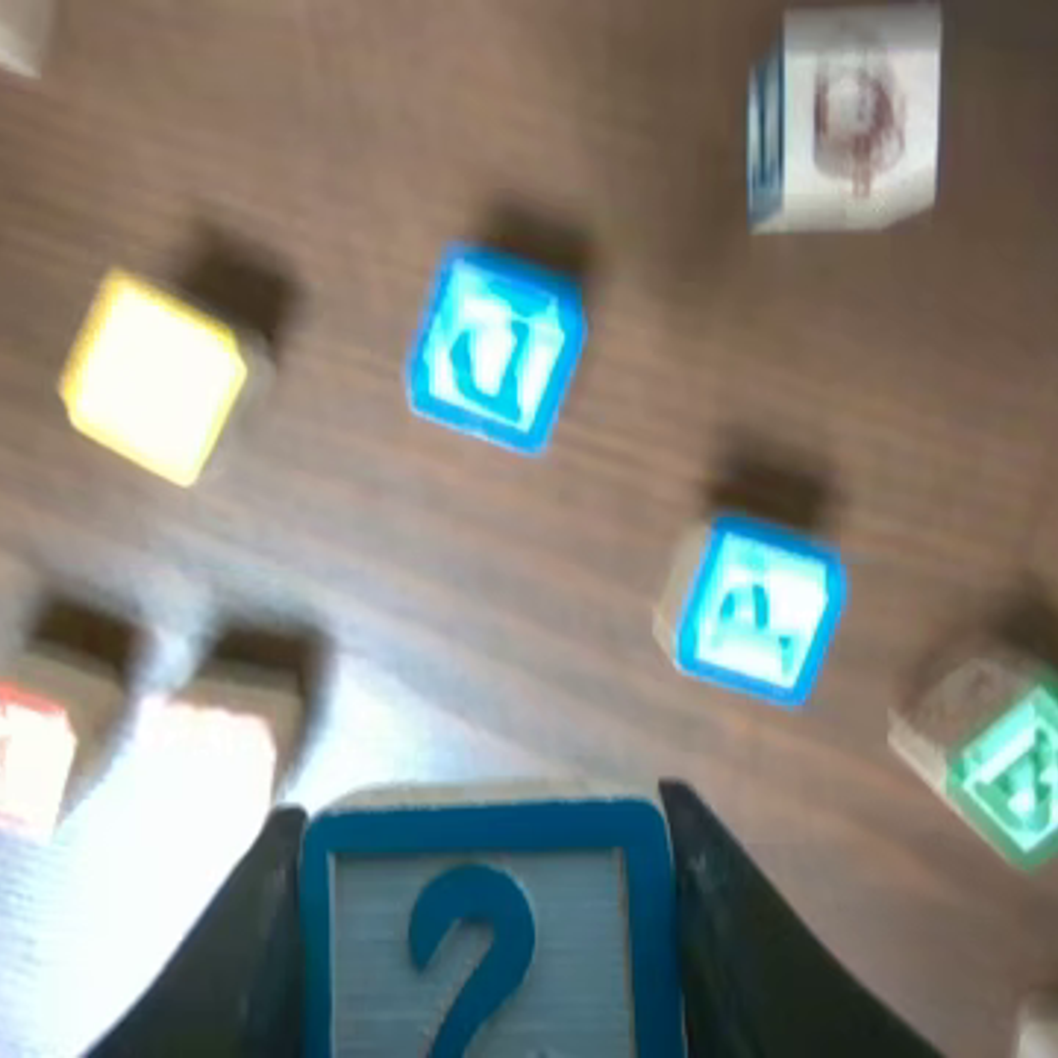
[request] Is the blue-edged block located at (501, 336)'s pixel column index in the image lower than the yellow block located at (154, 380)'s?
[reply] no
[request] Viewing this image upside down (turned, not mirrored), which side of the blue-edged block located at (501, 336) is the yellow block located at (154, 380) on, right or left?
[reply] right
